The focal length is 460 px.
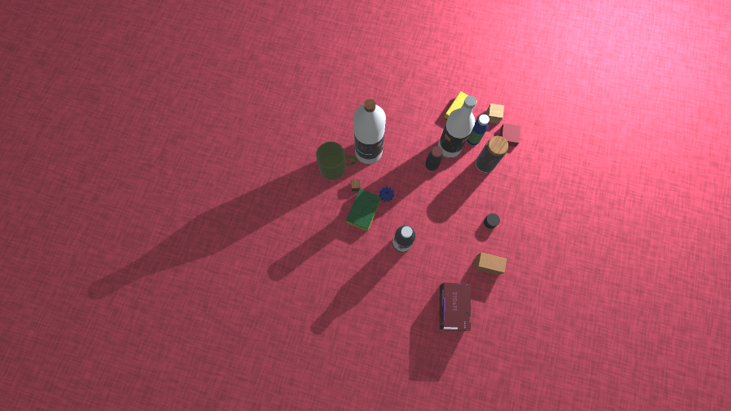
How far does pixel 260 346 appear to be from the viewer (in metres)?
1.310

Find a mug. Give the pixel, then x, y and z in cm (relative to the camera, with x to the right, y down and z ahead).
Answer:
[333, 158], at (-10.2, -14.9, 146.2)

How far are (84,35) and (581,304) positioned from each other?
1840 millimetres

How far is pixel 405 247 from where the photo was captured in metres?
1.307

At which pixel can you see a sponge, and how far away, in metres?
(363, 209), 1.385 metres

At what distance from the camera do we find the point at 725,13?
1620 mm

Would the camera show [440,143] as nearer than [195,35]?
Yes

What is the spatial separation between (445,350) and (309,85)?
0.941m

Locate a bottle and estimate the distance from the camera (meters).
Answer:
(404, 238), 1.258 meters

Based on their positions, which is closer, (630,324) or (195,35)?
(630,324)

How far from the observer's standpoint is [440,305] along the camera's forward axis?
1.329 m

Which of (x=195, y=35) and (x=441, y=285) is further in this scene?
(x=195, y=35)

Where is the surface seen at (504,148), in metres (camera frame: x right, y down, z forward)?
(0.398, -0.164, 1.315)

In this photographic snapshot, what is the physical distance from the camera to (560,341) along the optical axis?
1.316 metres

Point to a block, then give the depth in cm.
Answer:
[511,134], 145.7 cm

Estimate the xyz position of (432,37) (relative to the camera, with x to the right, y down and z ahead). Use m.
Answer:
(0.232, -0.579, 1.588)

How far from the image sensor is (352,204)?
142.5 centimetres

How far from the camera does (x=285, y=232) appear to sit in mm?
1400

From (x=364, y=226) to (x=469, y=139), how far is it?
1.440 ft

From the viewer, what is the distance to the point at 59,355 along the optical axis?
130.1cm

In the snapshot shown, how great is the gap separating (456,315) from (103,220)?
3.585 feet
